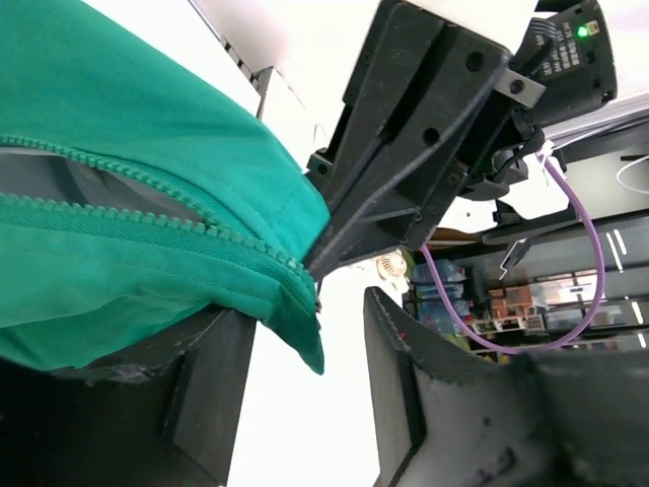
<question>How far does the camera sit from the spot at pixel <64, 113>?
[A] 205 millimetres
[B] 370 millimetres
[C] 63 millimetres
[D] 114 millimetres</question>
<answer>D</answer>
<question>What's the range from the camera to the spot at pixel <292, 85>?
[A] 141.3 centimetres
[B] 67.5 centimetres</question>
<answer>B</answer>
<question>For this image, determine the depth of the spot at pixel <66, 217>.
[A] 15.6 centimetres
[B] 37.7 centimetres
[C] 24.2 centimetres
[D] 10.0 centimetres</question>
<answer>D</answer>
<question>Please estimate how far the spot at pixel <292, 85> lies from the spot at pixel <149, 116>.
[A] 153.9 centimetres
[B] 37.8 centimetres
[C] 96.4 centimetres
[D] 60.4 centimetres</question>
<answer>D</answer>
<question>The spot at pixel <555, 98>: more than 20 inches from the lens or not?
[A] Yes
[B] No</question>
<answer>B</answer>
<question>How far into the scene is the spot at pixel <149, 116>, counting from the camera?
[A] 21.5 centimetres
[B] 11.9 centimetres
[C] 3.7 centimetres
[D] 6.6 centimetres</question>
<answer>B</answer>
